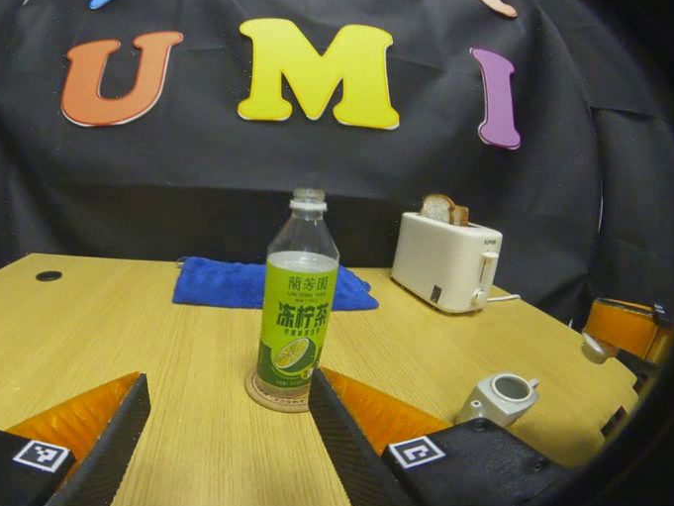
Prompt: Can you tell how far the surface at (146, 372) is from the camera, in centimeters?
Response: 23.9

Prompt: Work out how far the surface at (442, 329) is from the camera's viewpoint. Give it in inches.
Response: 17.8

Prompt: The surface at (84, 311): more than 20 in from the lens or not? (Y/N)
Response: N

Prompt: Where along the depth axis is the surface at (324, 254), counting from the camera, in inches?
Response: 9.4

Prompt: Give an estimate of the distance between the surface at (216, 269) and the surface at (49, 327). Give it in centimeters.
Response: 31.2

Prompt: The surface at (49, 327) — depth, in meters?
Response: 0.246

